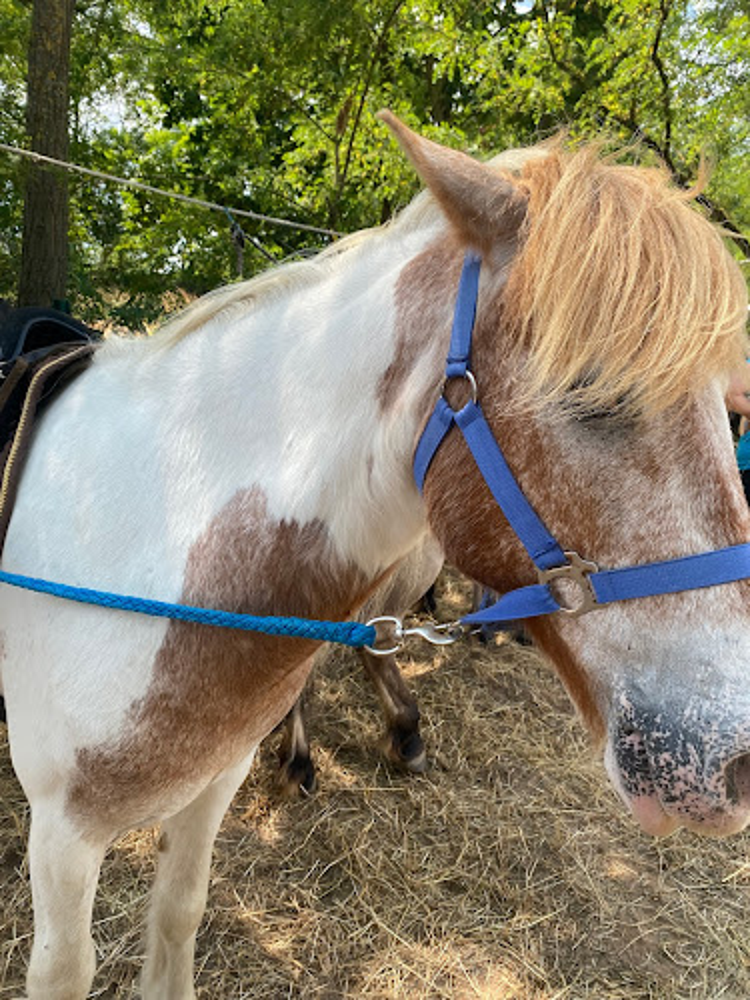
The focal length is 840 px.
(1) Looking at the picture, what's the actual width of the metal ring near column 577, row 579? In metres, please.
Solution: 0.054 metres
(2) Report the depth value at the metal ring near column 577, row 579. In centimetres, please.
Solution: 72.9 centimetres
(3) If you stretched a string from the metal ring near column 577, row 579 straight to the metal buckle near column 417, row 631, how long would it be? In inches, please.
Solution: 8.3 inches
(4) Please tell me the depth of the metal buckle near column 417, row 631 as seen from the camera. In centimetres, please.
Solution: 88.0 centimetres
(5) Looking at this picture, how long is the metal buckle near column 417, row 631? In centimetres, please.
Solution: 11.3 centimetres
